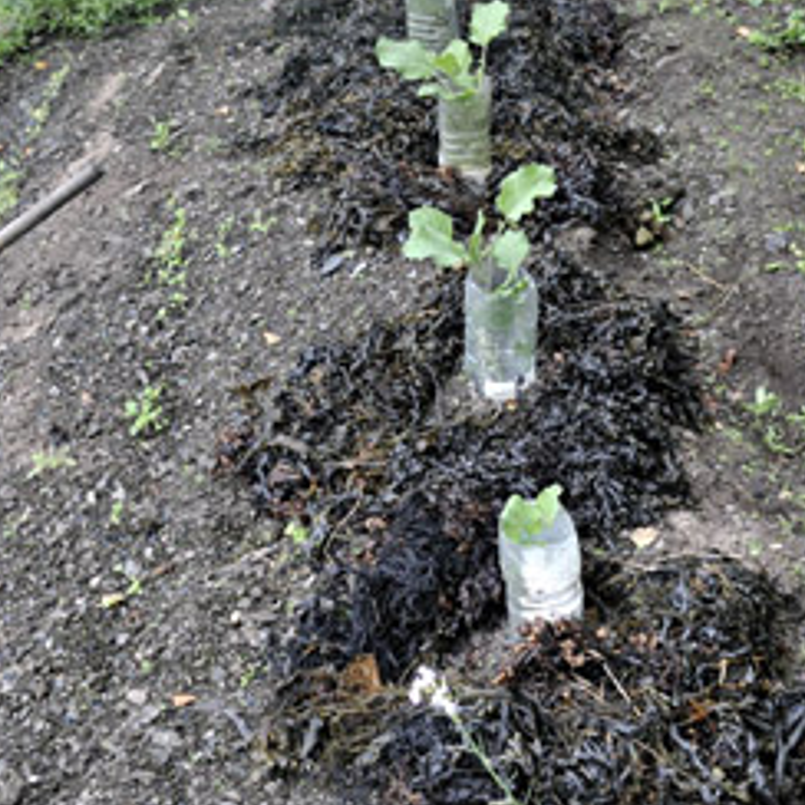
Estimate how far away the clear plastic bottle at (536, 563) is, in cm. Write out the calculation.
Endpoints: (560, 510), (577, 620)
Actual span ≈ 18.2 cm
Span in pixels = √((577 − 560)² + (620 − 510)²) = 111 px
Focal length ≈ 1640 px
Distance = focal length × actual span / span in pixels = 1640 × 18.2 / 111 = 268.9 cm
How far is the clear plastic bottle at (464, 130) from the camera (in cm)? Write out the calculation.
Endpoints: (477, 75), (478, 185)
Actual span ≈ 26.3 cm
Span in pixels = √((478 − 477)² + (185 − 75)²) = 110 px
Distance = focal length × actual span / span in pixels = 1640 × 26.3 / 110 = 392.1 cm
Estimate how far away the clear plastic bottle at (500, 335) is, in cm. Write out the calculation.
Endpoints: (501, 284), (500, 404)
Actual span ≈ 23.6 cm
Span in pixels = √((501 − 500)² + (404 − 284)²) = 120 px
Distance = focal length × actual span / span in pixels = 1640 × 23.6 / 120 = 322.5 cm
